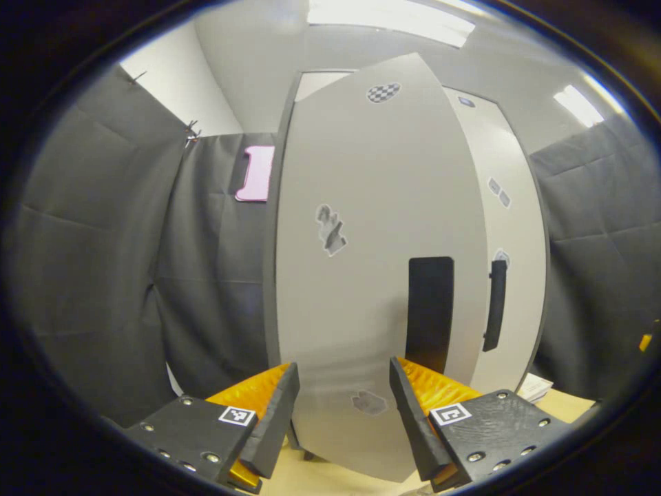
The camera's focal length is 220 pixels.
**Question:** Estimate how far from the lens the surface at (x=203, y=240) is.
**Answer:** about 737 millimetres

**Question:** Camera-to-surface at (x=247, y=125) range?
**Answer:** about 2081 millimetres

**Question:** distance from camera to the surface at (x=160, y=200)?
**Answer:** about 672 millimetres

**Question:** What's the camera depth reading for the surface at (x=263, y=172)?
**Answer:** about 857 millimetres

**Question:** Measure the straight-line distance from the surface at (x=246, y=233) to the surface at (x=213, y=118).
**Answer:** about 1625 millimetres

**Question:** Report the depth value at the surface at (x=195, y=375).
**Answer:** about 624 millimetres

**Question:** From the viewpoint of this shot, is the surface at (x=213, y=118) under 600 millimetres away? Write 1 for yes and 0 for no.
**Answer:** 0

